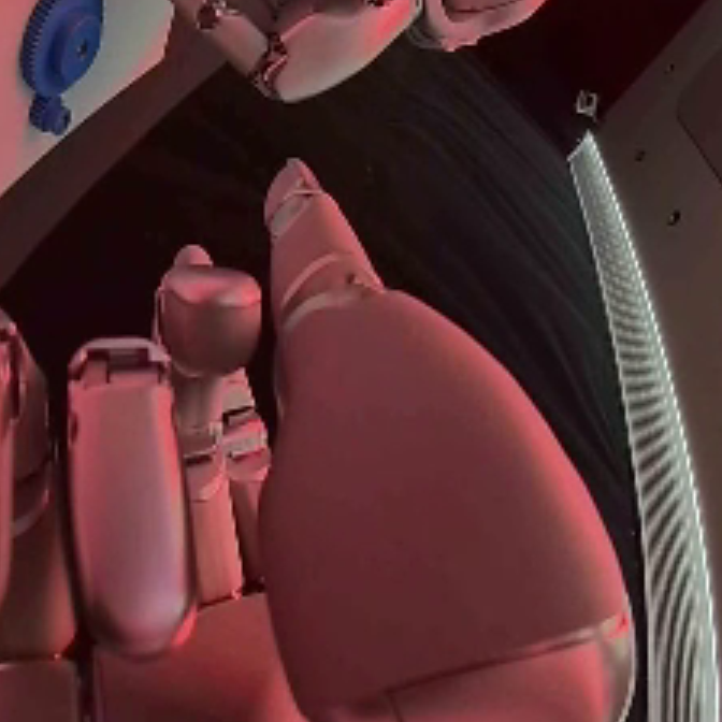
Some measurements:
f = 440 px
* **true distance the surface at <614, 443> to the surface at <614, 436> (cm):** 3.2
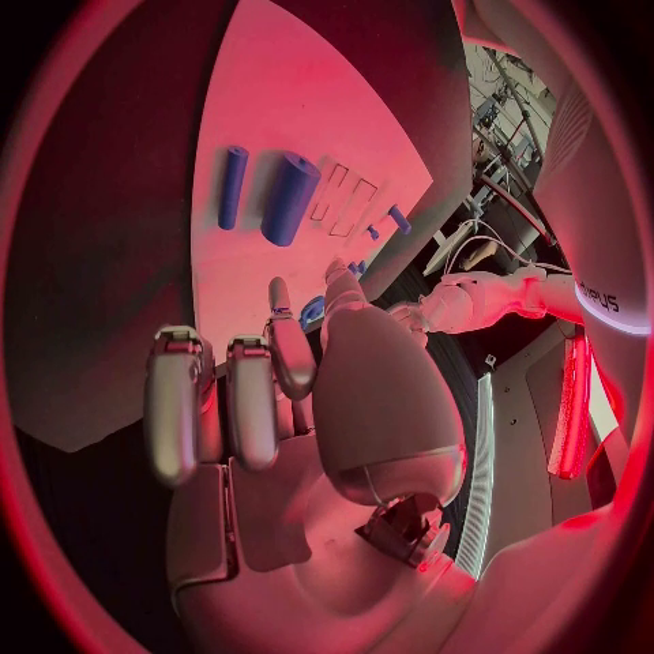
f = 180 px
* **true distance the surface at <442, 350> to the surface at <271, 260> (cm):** 223.9
